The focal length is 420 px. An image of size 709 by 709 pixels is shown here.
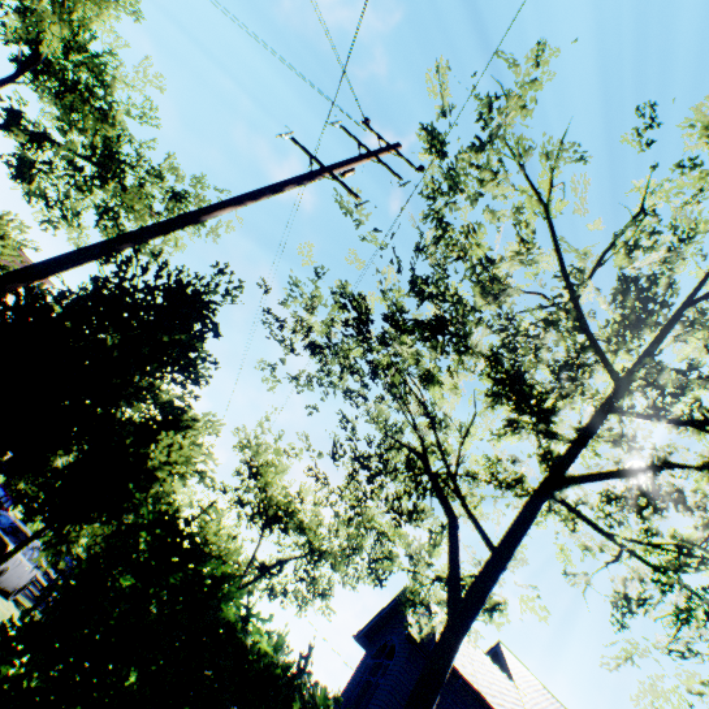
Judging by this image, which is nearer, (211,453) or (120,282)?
(120,282)

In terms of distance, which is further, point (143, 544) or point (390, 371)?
point (390, 371)

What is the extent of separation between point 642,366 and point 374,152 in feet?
25.0

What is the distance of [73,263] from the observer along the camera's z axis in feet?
18.4

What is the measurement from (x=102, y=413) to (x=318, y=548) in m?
36.8

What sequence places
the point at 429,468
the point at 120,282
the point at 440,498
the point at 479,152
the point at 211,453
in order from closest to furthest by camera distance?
the point at 120,282, the point at 479,152, the point at 440,498, the point at 429,468, the point at 211,453

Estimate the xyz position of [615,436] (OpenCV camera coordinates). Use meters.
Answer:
(5.91, 1.82, 9.19)

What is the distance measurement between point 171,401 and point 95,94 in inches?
959

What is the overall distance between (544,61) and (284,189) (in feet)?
21.8

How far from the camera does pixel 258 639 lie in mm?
6121

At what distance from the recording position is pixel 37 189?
20040 millimetres

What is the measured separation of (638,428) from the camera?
7688 millimetres

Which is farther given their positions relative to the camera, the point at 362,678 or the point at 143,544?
the point at 362,678

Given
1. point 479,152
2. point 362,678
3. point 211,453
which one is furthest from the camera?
point 362,678

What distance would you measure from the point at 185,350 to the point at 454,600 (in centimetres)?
761

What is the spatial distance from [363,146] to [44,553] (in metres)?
14.1

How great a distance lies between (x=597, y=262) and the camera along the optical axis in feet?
26.5

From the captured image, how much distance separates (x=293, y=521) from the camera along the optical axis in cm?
4013

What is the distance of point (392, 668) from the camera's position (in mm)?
16021

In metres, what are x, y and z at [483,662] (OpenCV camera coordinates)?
(5.42, 12.79, 17.82)

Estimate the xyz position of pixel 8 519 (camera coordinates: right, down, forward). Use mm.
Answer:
(-10663, 5052, 13779)

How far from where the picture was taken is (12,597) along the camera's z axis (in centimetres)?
1523

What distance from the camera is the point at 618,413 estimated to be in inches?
332
